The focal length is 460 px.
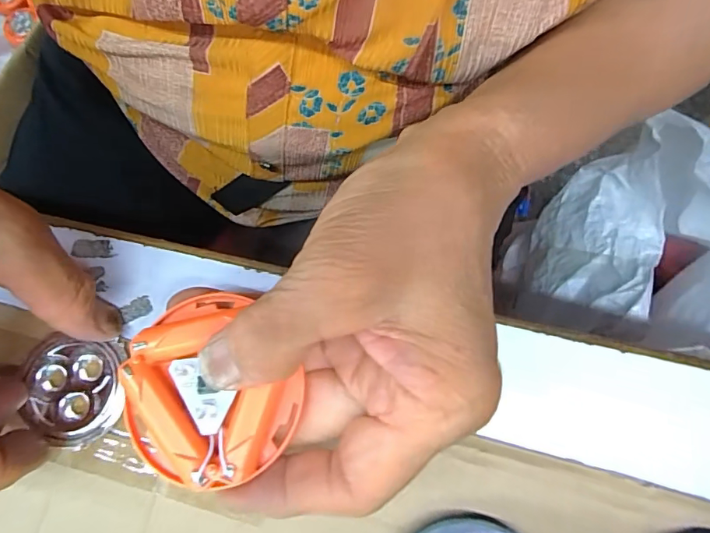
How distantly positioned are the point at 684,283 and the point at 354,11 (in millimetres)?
485

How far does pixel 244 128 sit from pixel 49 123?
0.202m

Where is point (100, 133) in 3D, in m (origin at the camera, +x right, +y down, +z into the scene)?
(-0.210, -0.110, 0.348)

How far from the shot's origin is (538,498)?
0.194 m

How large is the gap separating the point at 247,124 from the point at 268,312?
0.160 metres

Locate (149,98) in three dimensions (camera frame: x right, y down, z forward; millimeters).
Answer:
(-124, -101, 254)

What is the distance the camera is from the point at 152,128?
0.314 meters

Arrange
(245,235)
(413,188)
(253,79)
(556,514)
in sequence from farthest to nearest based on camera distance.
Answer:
(245,235) → (253,79) → (556,514) → (413,188)

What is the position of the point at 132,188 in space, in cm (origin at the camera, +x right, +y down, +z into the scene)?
(-19.3, -6.8, 37.1)

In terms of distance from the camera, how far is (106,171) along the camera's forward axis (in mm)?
357

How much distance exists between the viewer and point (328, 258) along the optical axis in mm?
124

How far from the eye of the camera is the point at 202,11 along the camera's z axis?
198 mm

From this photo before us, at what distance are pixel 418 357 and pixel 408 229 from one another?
0.037 meters

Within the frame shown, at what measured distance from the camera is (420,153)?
140 mm

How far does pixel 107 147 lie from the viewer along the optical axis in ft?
1.159

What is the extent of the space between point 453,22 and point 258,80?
0.101 m

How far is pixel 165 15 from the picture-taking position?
0.202 meters

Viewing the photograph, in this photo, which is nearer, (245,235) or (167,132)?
(167,132)

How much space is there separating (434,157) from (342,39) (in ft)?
0.324

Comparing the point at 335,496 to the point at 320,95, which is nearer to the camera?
the point at 335,496

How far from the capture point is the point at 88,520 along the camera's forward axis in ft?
0.607

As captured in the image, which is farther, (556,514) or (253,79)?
(253,79)

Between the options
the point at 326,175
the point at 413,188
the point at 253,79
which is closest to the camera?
the point at 413,188
